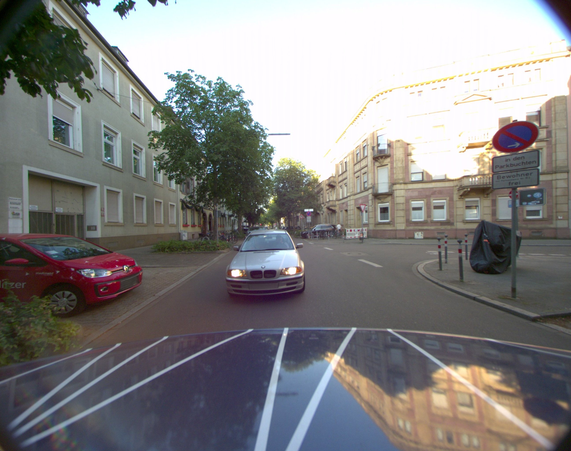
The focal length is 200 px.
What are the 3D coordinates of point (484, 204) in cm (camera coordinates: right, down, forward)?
(1623, -192, 1641)

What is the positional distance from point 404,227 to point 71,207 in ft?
75.4

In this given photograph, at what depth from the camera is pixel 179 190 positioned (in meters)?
21.2

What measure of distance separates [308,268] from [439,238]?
15894mm

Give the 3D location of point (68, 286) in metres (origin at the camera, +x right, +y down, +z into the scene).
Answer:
(-3.77, 1.02, 3.47)

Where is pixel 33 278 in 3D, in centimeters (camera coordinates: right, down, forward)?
(-431, 86, 341)

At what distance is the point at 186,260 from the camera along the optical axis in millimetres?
10119

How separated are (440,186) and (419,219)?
314 cm

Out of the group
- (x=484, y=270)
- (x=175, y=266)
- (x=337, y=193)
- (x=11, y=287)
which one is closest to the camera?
(x=11, y=287)

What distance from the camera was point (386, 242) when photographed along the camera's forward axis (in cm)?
1724

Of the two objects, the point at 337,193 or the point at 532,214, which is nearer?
the point at 532,214

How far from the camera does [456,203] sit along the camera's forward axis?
55.8ft

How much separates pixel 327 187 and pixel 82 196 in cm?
3103

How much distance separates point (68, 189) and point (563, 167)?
3209cm

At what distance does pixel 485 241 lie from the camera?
5.81 metres

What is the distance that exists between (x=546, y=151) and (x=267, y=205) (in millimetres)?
39825

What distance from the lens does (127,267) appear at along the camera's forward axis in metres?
4.66

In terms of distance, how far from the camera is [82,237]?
10857 mm

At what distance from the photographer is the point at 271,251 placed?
20.0ft

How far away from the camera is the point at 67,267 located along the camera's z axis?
140 inches

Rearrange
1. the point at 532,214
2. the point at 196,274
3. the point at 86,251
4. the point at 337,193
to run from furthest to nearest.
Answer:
the point at 337,193
the point at 532,214
the point at 196,274
the point at 86,251

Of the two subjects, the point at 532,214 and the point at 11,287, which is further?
the point at 532,214

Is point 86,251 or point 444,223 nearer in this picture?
point 86,251
